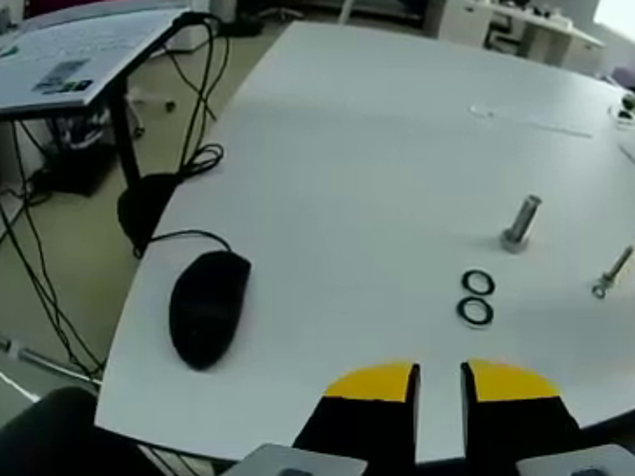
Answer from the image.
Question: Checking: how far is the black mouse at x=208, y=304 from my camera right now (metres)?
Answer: 0.285 m

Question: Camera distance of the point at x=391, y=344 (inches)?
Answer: 11.7 in

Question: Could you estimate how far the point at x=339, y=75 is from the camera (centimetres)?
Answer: 71.4 cm

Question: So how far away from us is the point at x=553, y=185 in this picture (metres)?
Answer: 0.470 m

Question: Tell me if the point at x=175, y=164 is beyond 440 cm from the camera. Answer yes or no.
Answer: no

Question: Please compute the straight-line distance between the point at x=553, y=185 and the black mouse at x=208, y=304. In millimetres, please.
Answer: 495 mm

